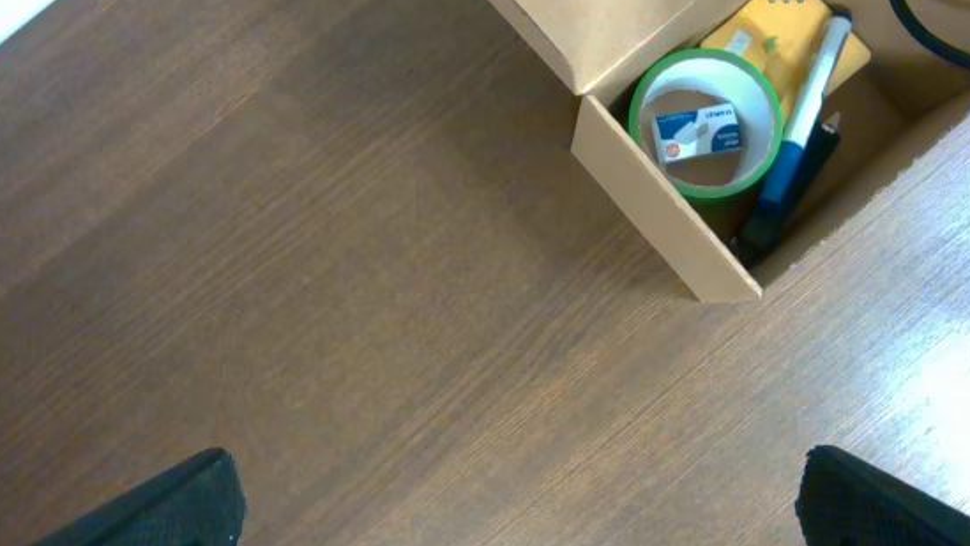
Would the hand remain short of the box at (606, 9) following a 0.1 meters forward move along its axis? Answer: Yes
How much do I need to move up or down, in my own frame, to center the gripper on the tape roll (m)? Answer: 0.029 meters up
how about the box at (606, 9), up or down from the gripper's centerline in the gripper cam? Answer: Up
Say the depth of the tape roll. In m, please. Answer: 0.354 meters
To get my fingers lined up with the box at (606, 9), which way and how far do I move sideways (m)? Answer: 0.040 meters right
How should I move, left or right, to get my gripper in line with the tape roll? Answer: Right
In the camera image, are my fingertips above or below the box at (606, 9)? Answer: Below
